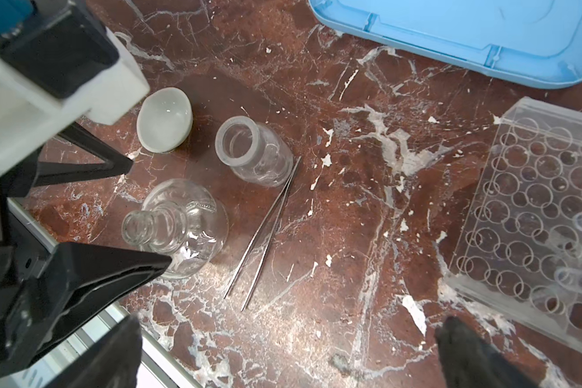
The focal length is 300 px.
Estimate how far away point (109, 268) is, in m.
0.146
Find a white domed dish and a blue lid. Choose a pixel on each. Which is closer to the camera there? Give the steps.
White domed dish: pixel (163, 121), depth ≈ 31.5 cm
Blue lid: pixel (527, 17), depth ≈ 24.1 cm
Depths: 24.1 < 31.5
Closer: blue lid
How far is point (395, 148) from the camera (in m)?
0.256
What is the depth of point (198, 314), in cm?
27.8
